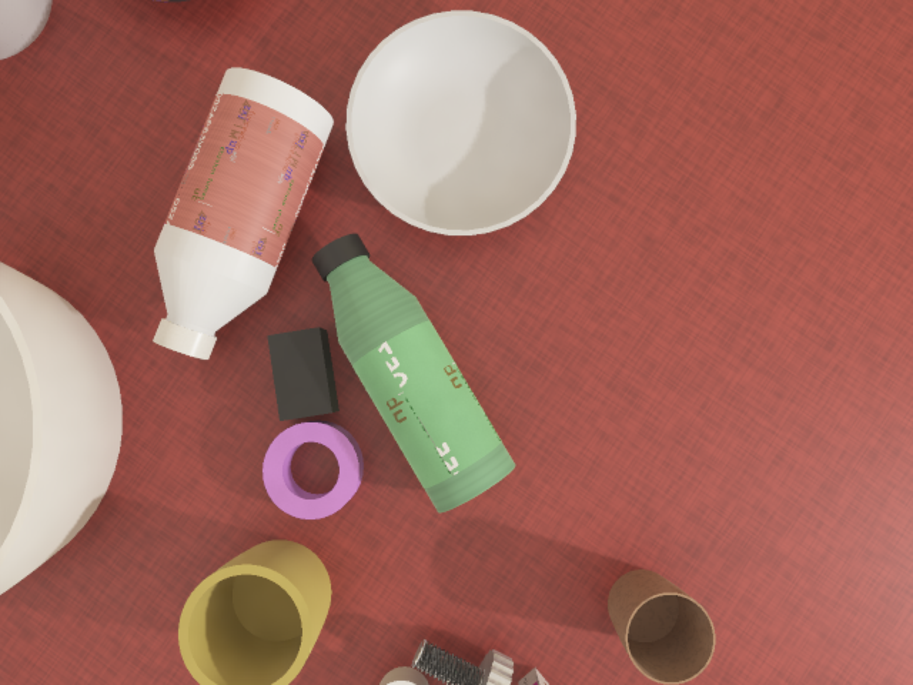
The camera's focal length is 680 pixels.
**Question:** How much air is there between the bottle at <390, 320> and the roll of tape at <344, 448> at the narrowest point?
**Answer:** 0.024 m.

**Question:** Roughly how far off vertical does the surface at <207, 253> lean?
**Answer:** 78°.

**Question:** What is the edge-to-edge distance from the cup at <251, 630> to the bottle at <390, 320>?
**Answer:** 0.074 m.

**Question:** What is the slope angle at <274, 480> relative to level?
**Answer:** 1°.

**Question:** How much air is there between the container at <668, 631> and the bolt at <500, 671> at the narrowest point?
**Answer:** 0.058 m.

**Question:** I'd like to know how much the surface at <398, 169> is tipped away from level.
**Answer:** 28°.

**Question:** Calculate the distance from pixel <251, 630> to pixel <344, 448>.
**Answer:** 0.119 m.

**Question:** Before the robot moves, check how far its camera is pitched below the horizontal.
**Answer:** 86°.

